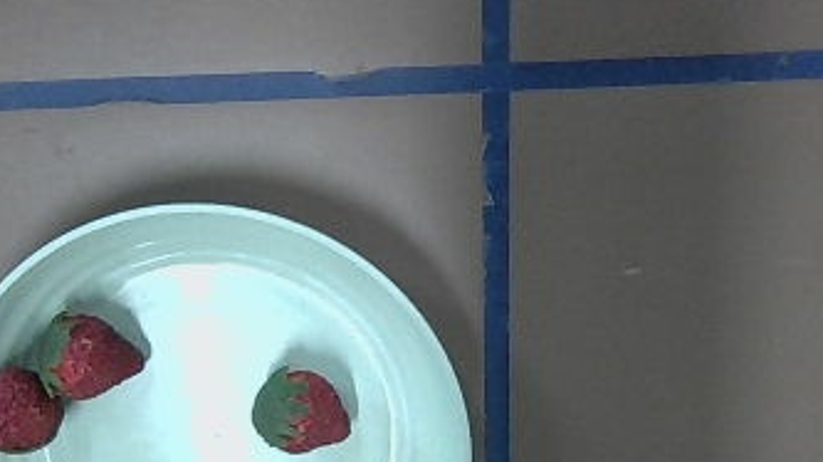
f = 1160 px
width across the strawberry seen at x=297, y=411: 3 centimeters
